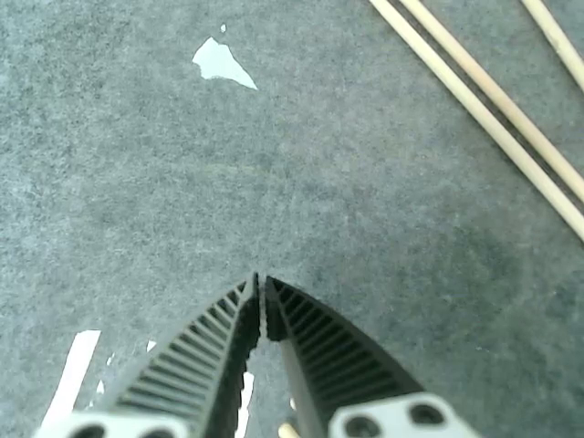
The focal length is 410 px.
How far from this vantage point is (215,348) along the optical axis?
0.320ft

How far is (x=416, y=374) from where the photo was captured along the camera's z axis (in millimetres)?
167

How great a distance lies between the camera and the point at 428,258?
174mm

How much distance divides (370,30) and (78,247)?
0.166 metres

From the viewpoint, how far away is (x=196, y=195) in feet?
0.605

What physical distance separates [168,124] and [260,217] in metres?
0.062

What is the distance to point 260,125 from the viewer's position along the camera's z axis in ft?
0.615

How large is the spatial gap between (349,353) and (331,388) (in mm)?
12

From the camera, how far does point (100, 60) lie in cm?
19.8

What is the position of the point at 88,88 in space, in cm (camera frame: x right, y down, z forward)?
(-9.5, -6.3, 19.6)

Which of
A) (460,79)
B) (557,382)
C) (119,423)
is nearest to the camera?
(119,423)

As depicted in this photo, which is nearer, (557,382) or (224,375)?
(224,375)

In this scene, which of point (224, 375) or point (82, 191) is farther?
point (82, 191)

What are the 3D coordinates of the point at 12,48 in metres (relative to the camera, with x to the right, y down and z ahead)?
(-0.137, -0.084, 0.202)

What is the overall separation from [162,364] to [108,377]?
0.332 feet

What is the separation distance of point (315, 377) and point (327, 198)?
0.335 feet

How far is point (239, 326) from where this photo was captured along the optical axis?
0.107m

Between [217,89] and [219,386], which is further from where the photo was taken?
[217,89]

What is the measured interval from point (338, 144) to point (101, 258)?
11.6cm

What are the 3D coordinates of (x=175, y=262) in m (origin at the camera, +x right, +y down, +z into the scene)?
(-0.050, 0.018, 0.180)

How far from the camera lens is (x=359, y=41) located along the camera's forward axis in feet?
0.626

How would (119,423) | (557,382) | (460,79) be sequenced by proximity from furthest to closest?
(460,79) > (557,382) > (119,423)

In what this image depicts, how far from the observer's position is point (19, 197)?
7.47 inches
